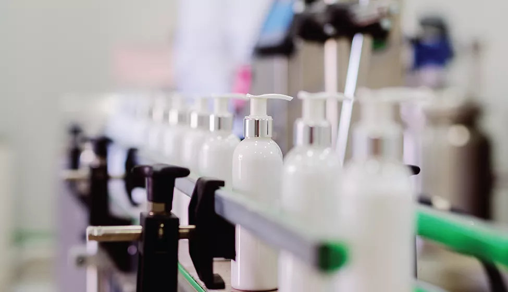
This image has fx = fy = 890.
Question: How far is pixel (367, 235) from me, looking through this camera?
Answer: About 0.721 metres.

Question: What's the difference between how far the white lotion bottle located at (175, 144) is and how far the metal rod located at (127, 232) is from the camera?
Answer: About 0.241 metres.

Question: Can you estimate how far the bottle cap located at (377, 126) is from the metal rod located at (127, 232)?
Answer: About 0.303 metres.

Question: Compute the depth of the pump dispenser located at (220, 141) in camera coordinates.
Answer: About 0.960 metres.

